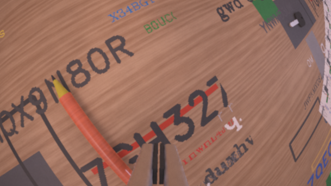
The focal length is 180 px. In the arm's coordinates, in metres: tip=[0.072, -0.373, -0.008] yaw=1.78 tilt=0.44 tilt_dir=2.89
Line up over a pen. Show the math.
Pen: pixel (97, 138)
Where the gripper would land: (152, 143)
Gap right in the image ~ -0.039 m
Gap up in the image ~ 0.004 m
Image right, in the arm's axes = (cos(yaw), sin(yaw)) = (cos(1.78), sin(1.78)) = (-0.208, 0.978)
Image up, in the arm's axes = (-sin(yaw), cos(yaw)) = (-0.978, -0.208)
Move = gap right * image right + gap up * image up = -0.039 * (-0.208, 0.978) + 0.004 * (-0.978, -0.208) = (0.004, -0.039) m
Target = tip + move = (0.072, -0.373) + (0.004, -0.039) = (0.076, -0.412) m
Distance to move = sqrt(0.004**2 + (-0.039)**2) = 0.039 m
Lined up before the move (within 0.02 m)? 0.039 >= 0.02, so no
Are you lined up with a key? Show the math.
Key: pixel (298, 20)
Where the gripper would land: (152, 143)
Gap right in the image ~ 0.193 m
Gap up in the image ~ 0.140 m
Image right, in the arm's axes = (cos(yaw), sin(yaw)) = (cos(1.78), sin(1.78)) = (-0.208, 0.978)
Image up, in the arm's axes = (-sin(yaw), cos(yaw)) = (-0.978, -0.208)
Move = gap right * image right + gap up * image up = 0.193 * (-0.208, 0.978) + 0.140 * (-0.978, -0.208) = (-0.177, 0.160) m
Target = tip + move = (0.072, -0.373) + (-0.177, 0.160) = (-0.105, -0.213) m
Distance to move = sqrt((-0.177)**2 + 0.160**2) = 0.239 m
Lined up (within 0.02 m)? 0.239 >= 0.02, so no
